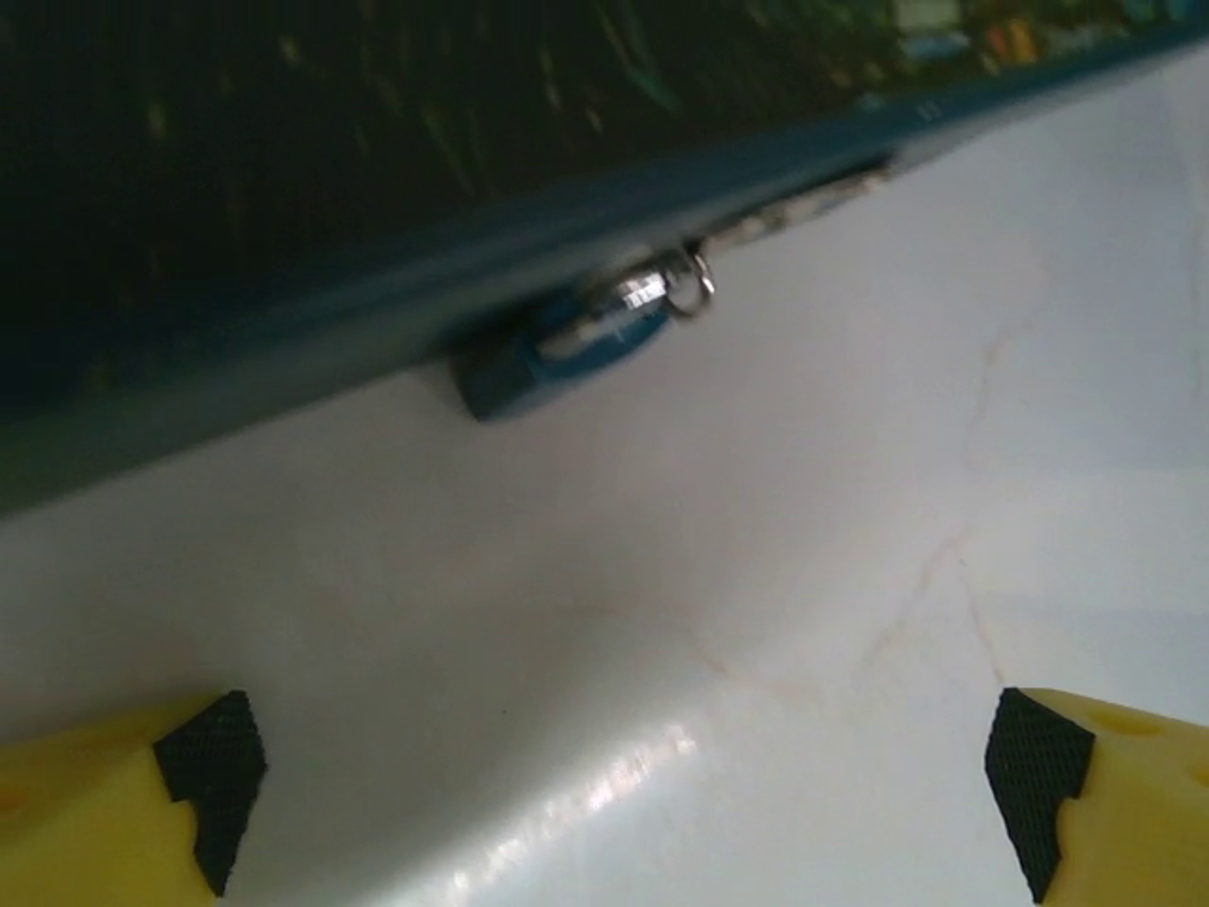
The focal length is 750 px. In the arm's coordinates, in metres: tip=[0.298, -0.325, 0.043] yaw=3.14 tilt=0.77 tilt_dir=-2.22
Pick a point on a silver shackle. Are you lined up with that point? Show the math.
Silver shackle: at (662, 291)
Where the gripper would land if lowered vertically: (538, 698)
Gap right in the picture ≈ -0.007 m (measured in the arm's xy plane; from this camera angle, the point appears right of the landing spot)
Gap up in the picture ≈ 0.049 m
Picture right, in the arm's axes = (cos(yaw), sin(yaw)) = (cos(3.14), sin(3.14)) = (-1.000, 0.002)
Picture up, in the arm's axes = (-sin(yaw), cos(yaw)) = (-0.002, -1.000)
Move = gap right * picture right + gap up * picture up = -0.007 * (-1.000, 0.002) + 0.049 * (-0.002, -1.000) = (0.007, -0.049) m
Target = tip + move = (0.298, -0.325) + (0.007, -0.049) = (0.305, -0.374) m
Distance to move = sqrt(0.007^2 + (-0.049)^2) = 0.049 m
Lined up (within 0.02 m)? 0.049 >= 0.02, so no
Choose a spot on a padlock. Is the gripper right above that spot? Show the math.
Padlock: at (563, 352)
Where the gripper would land if lowered vertically: (538, 698)
Gap right in the picture ≈ -0.011 m (measured in the arm's xy plane; from this camera angle, the point appears right of the landing spot)
Gap up in the picture ≈ 0.046 m
Picture right, in the arm's axes = (cos(yaw), sin(yaw)) = (cos(3.14), sin(3.14)) = (-1.000, 0.002)
Picture up, in the arm's axes = (-sin(yaw), cos(yaw)) = (-0.002, -1.000)
Move = gap right * picture right + gap up * picture up = -0.011 * (-1.000, 0.002) + 0.046 * (-0.002, -1.000) = (0.011, -0.046) m
Target = tip + move = (0.298, -0.325) + (0.011, -0.046) = (0.309, -0.371) m
Distance to move = sqrt(0.011^2 + (-0.046)^2) = 0.047 m
Lined up (within 0.02 m)? 0.047 >= 0.02, so no
